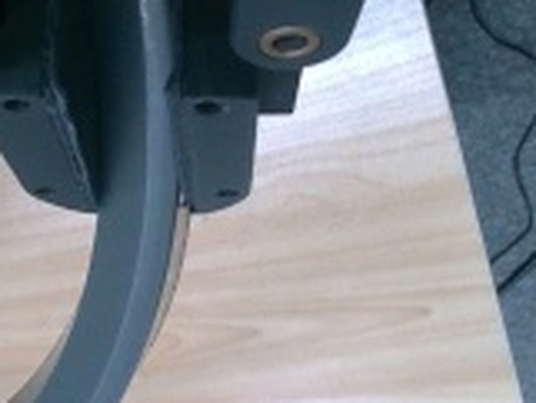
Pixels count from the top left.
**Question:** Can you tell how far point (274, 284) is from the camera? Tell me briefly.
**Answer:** 326 millimetres or so.

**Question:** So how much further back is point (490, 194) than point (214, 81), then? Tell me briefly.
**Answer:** Estimated 895 millimetres.

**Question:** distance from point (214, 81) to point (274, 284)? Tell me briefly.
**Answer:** ~251 millimetres

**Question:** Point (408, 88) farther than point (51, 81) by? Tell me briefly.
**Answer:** My estimate is 198 millimetres.

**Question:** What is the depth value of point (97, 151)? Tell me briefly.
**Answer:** Estimated at 98 millimetres.

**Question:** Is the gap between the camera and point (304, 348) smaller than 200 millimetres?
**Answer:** No.

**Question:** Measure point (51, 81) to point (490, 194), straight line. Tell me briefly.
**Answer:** That's roughly 951 millimetres.

